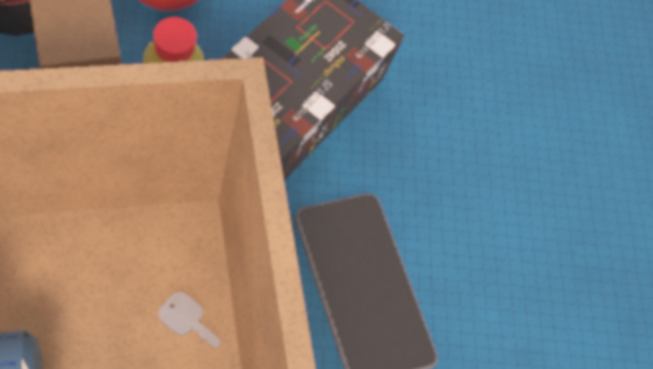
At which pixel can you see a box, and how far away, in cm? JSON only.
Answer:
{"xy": [74, 21], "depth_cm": 56.4}

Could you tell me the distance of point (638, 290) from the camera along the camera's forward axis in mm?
655

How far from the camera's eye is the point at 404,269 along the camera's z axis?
2.003ft

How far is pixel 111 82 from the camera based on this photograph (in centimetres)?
44.4

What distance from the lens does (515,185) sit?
675 mm

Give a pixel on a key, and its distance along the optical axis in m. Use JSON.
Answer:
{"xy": [185, 318], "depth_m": 0.557}

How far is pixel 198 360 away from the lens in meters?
0.549

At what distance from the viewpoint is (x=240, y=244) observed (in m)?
0.516

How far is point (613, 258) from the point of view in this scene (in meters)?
0.663

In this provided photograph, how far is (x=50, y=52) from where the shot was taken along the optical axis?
1.799 ft

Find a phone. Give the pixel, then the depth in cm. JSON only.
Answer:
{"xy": [365, 290], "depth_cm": 59.6}
